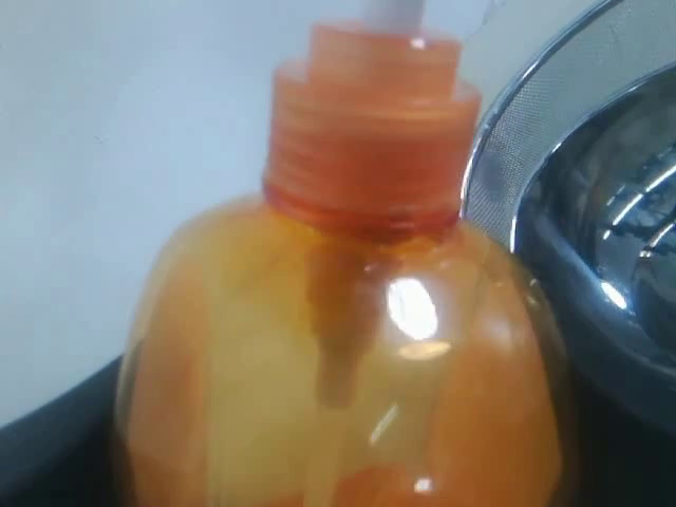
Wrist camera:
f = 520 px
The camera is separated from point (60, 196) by 348 mm.
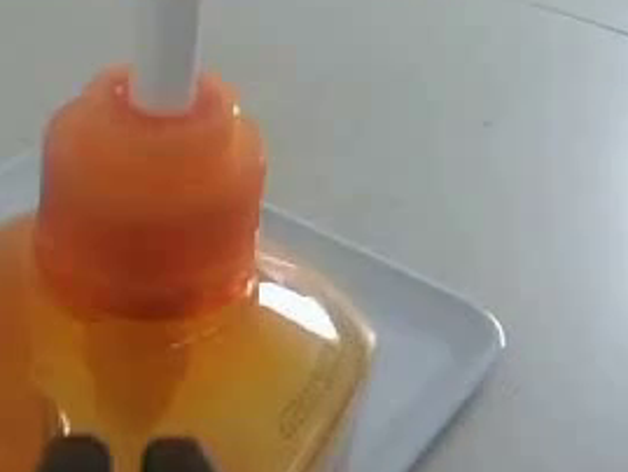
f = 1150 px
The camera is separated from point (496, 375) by 495 mm.
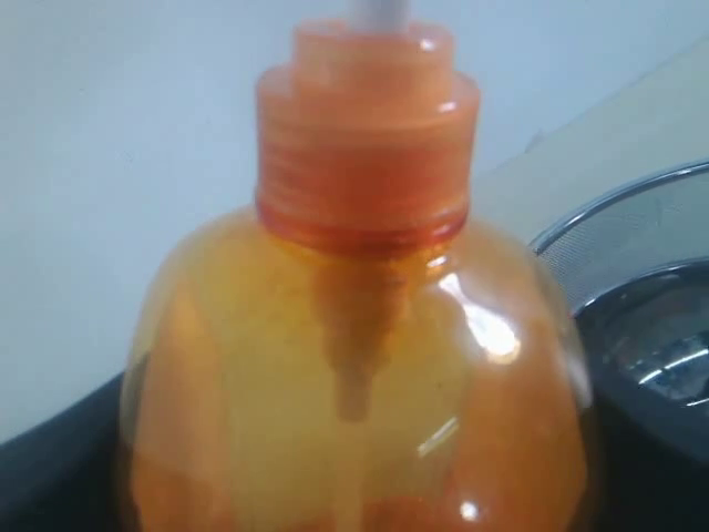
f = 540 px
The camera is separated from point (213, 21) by 365 mm.
